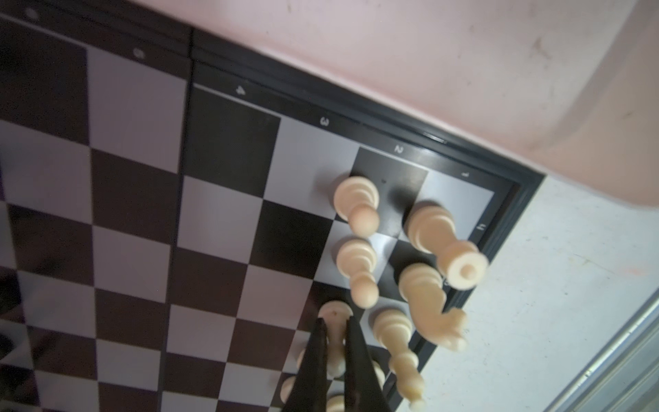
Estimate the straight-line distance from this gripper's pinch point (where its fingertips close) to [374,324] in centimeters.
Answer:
2.3

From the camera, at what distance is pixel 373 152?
0.262 ft

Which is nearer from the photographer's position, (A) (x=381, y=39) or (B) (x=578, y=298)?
(A) (x=381, y=39)

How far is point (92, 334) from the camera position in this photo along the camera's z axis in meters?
0.10

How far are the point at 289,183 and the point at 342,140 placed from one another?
2.3 centimetres

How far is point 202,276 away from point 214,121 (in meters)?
0.06

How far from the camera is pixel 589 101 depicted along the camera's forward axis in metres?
0.10

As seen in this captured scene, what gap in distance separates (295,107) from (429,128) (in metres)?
0.04

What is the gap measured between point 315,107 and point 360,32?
1.33 inches

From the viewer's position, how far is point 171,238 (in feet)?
0.29

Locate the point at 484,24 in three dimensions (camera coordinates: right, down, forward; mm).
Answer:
(56, -61, 84)

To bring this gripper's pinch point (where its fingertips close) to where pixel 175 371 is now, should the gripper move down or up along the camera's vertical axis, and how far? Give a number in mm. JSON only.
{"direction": "down", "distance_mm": 25}

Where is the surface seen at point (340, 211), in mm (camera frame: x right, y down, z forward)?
(3, 2, 80)

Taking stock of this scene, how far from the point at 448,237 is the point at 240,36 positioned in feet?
0.32

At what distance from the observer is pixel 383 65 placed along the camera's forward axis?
8.6 cm

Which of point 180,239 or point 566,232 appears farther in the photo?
point 566,232

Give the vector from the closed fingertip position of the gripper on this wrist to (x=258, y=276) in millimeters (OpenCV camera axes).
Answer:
(-29, -23, 1)

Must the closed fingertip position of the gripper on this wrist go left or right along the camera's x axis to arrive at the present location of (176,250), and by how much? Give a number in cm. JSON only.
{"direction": "left", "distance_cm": 5.9}

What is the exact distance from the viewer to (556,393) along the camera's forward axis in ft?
0.56

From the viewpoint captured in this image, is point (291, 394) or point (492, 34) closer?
point (291, 394)

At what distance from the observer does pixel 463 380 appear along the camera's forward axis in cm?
15.8

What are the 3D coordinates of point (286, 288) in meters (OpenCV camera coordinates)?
(-0.019, 0.033, 0.098)

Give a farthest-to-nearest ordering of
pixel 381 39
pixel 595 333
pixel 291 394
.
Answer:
pixel 595 333
pixel 381 39
pixel 291 394

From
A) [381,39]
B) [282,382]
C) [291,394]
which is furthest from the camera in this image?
[282,382]

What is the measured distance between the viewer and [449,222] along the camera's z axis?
0.08 meters

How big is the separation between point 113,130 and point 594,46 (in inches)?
6.87

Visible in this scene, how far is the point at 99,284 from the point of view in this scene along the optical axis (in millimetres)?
93
